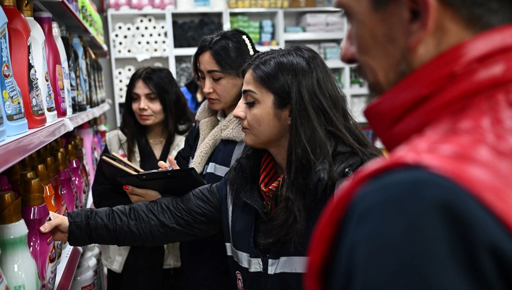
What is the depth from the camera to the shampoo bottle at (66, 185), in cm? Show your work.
Edges: (59, 151), (72, 211)
Physical size parallel to the image plane ≈ 24.3 cm
Size in pixels = √((72 - 59)² + (211 - 151)²) = 61 px
Focal length ≈ 460 px
Distance from the camera = focal length × physical size / size in pixels = 460 × 24.3 / 61 = 183.2 cm
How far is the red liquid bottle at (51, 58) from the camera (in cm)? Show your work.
Edges: (41, 11), (66, 115)
Physical size parallel to the image plane ≈ 40.1 cm
Size in pixels = √((66 - 41)² + (115 - 11)²) = 107 px
Distance from the camera = focal length × physical size / size in pixels = 460 × 40.1 / 107 = 172.4 cm
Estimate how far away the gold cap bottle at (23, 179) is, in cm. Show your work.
Edges: (34, 171), (19, 187)
Physical size parallel to the image plane ≈ 6.2 cm
Size in pixels = √((34 - 19)² + (187 - 171)²) = 22 px
Distance from the camera = focal length × physical size / size in pixels = 460 × 6.2 / 22 = 129.6 cm
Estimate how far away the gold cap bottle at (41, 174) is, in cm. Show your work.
Edges: (36, 163), (46, 185)
Physical size parallel to the image plane ≈ 7.5 cm
Size in pixels = √((46 - 36)² + (185 - 163)²) = 24 px
Distance from the camera = focal length × physical size / size in pixels = 460 × 7.5 / 24 = 143.8 cm
